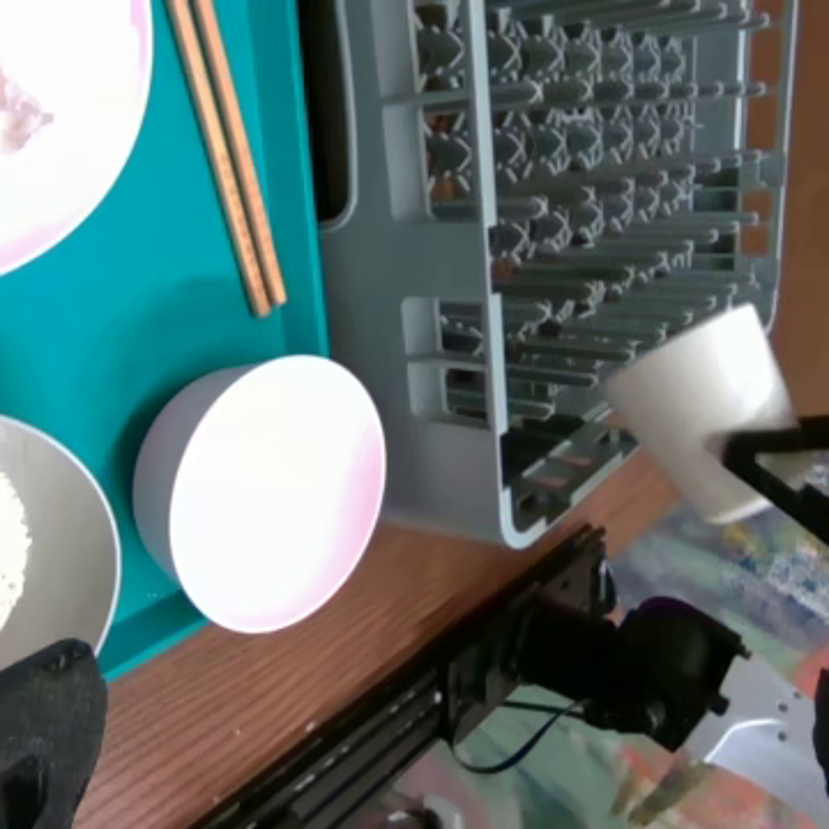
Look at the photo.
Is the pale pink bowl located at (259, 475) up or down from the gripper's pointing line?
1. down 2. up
1

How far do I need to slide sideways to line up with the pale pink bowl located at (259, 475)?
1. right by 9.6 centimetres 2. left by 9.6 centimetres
2

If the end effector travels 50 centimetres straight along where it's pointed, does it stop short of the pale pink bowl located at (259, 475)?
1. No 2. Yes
1

